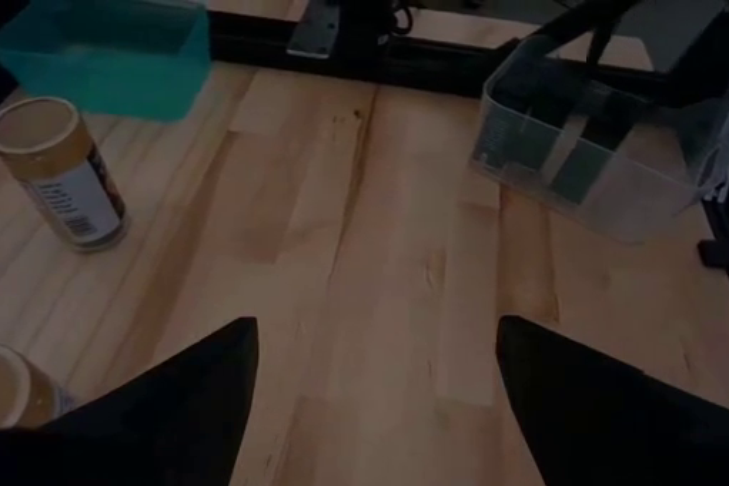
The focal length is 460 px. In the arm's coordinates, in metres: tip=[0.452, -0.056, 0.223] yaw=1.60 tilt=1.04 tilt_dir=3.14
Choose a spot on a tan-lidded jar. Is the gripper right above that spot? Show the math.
Tan-lidded jar: at (37, 134)
Spot straight below the gripper: below the picture
Offset right in the picture: about -0.210 m
Offset up in the picture: about 0.207 m
Picture right, in the arm's axes = (cos(yaw), sin(yaw)) = (cos(1.60), sin(1.60)) = (-0.029, 1.000)
Picture up, in the arm's axes = (-sin(yaw), cos(yaw)) = (-1.000, -0.029)
Move = offset right * picture right + offset up * picture up = -0.210 * (-0.029, 1.000) + 0.207 * (-1.000, -0.029) = (-0.201, -0.216) m
Goal = tip + move = (0.452, -0.056) + (-0.201, -0.216) = (0.251, -0.272) m
Distance to move = sqrt((-0.201)^2 + (-0.216)^2) = 0.295 m
Lined up (within 0.02 m)? 0.295 >= 0.02, so no
